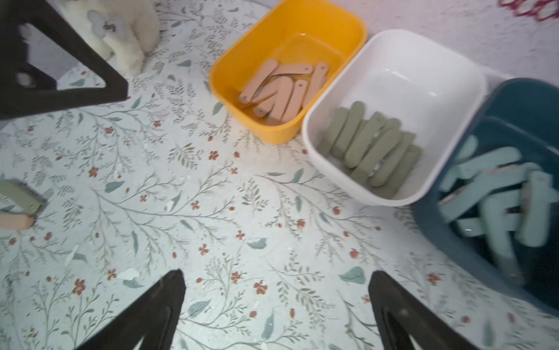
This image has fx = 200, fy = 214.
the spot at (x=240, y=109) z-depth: 34.6 centimeters
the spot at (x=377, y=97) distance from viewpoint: 33.5 centimeters
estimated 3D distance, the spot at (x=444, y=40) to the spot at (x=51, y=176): 72.1 centimeters
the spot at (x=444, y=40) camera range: 34.1 centimeters
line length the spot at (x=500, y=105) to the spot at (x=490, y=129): 3.4 centimeters
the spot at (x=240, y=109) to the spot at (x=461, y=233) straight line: 36.4 centimeters
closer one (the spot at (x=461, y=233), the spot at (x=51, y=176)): the spot at (x=461, y=233)
